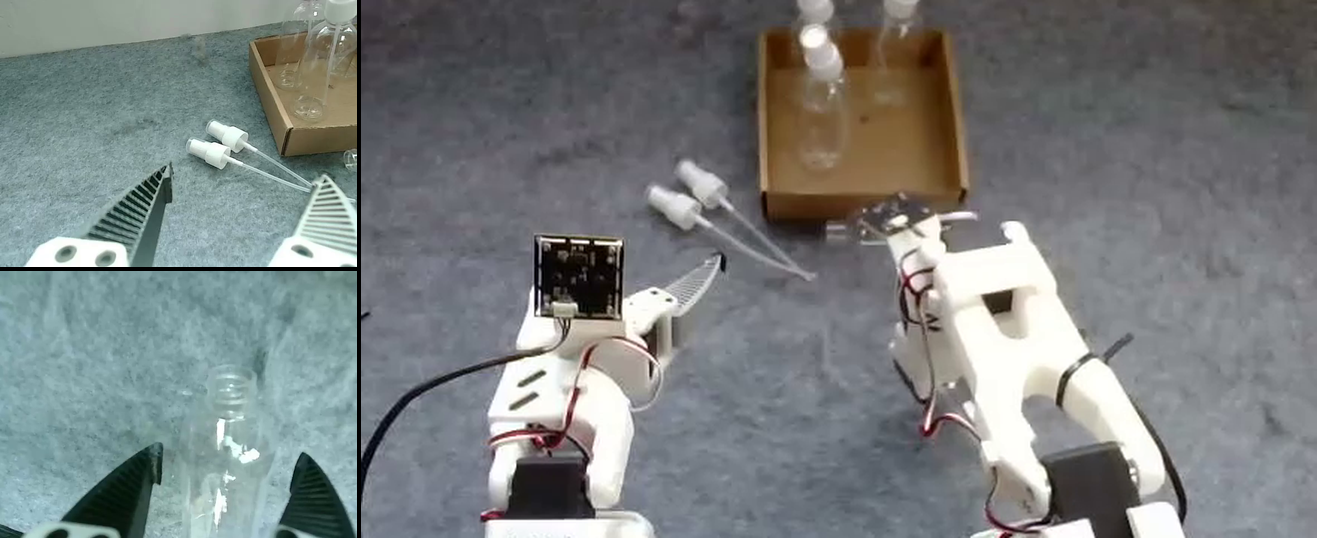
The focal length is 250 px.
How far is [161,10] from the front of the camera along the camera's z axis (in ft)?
1.321

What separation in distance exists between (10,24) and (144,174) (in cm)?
38.4

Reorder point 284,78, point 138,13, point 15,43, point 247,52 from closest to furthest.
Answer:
point 284,78 → point 247,52 → point 138,13 → point 15,43

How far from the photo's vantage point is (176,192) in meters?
0.237

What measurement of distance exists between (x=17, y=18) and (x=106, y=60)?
17.1cm

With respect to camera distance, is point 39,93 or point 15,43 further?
point 15,43

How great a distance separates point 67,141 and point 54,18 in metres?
0.244

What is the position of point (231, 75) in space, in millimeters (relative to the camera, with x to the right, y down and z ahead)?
(72, -78, 339)

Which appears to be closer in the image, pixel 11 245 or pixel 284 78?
pixel 11 245

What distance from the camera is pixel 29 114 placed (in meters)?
0.350

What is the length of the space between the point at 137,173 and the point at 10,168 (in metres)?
0.153

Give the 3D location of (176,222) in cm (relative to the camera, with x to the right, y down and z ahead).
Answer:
(-0.2, 7.7, 21.8)

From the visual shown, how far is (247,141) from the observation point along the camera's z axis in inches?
10.12

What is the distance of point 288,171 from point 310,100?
0.341 feet

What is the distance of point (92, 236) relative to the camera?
0.081 m

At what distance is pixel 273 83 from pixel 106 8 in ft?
0.940

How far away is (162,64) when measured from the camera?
0.382 meters

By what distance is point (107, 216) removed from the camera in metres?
0.090

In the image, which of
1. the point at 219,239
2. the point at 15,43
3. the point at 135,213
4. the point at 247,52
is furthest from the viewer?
the point at 15,43

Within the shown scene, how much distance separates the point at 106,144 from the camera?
291 mm

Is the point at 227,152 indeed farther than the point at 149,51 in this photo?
No

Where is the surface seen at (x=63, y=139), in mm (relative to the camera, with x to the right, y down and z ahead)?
(-140, 8, 307)

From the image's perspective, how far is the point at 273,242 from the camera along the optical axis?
19.7 centimetres
